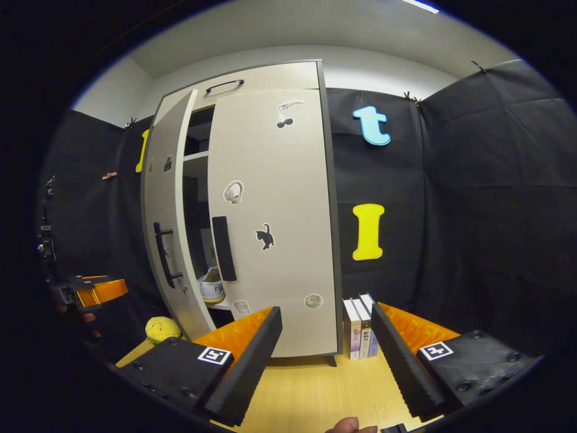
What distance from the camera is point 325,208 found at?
0.39 metres

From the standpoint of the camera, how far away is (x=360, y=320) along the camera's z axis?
45.4 centimetres

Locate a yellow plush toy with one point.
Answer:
(162, 329)

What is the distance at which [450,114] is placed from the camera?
59.1cm

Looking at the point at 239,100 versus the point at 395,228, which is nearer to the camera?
the point at 239,100

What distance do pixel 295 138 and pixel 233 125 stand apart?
0.15 m

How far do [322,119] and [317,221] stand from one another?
265 mm

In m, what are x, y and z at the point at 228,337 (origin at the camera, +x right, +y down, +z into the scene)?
(-0.041, 0.083, 0.092)

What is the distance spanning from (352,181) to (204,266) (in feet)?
2.63

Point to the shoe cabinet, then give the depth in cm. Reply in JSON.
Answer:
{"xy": [271, 78], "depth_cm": 39.2}

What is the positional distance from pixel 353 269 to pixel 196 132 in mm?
981

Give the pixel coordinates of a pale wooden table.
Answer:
[308, 391]

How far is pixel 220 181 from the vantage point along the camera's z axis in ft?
1.30

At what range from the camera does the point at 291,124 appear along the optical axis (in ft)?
1.27

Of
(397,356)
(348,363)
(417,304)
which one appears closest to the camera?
(397,356)

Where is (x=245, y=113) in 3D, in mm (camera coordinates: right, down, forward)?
(-113, -273, 391)

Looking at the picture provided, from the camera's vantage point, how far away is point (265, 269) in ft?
1.33

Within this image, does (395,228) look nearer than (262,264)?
No

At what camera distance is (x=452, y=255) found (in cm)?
64.3

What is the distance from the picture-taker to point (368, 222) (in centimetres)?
87.7
